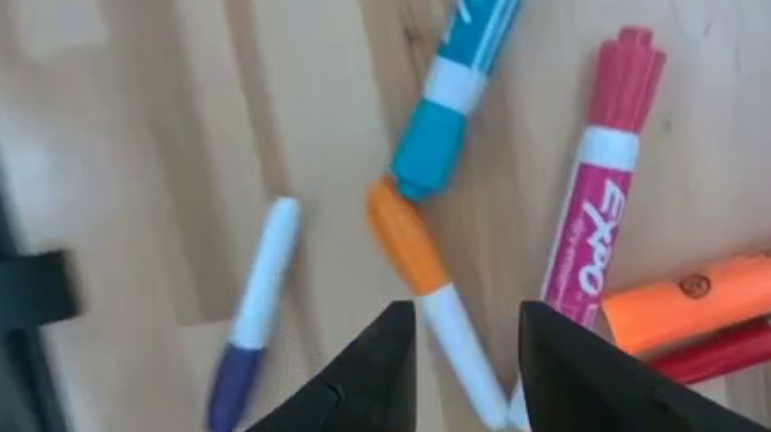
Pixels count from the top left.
If the pink marker @ 630,63 were slid straight up to the top edge of the photo, would it still be in the right half?
yes

Trimming the picture strip by strip from its top, does the pink marker @ 630,63 survive longer than the blue-and-white marker @ 431,180?
no

Going by the picture, should the pink marker @ 630,63 be shifted left or right to make it more off-centre?
right

A scan reads the image's pixels row by row starting from the bottom. Which does it reach first, the orange cap @ 394,218 or the pink marker @ 630,63?
the orange cap

